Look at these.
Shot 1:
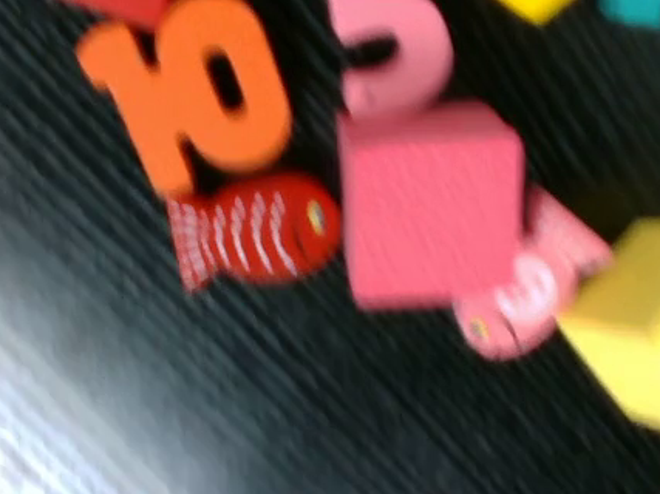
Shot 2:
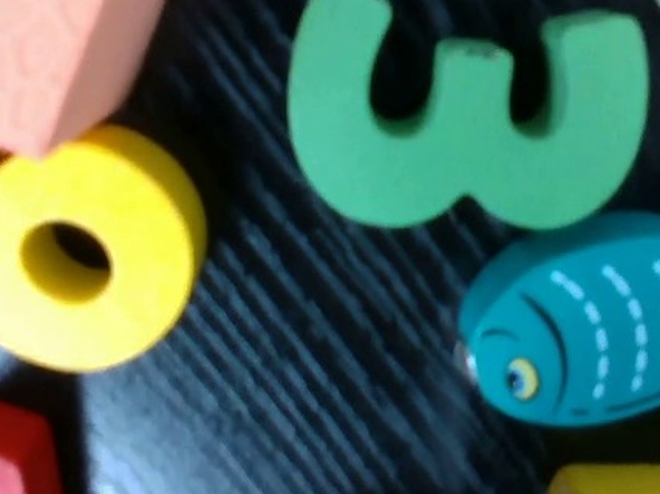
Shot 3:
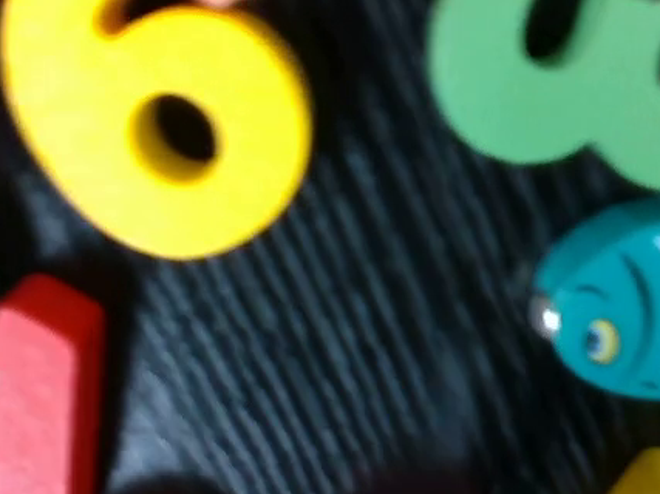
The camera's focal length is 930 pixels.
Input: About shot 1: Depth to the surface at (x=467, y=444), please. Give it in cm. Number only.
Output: 24.3
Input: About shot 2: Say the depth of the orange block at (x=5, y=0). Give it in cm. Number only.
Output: 7.0
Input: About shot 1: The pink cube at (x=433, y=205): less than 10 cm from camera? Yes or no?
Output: no
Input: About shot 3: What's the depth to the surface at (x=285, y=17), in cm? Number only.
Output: 10.1
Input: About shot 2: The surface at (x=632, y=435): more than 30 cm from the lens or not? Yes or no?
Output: no
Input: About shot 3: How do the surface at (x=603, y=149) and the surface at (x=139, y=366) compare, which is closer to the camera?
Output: surface at (x=603, y=149)
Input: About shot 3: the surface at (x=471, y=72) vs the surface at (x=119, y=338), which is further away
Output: surface at (x=119, y=338)
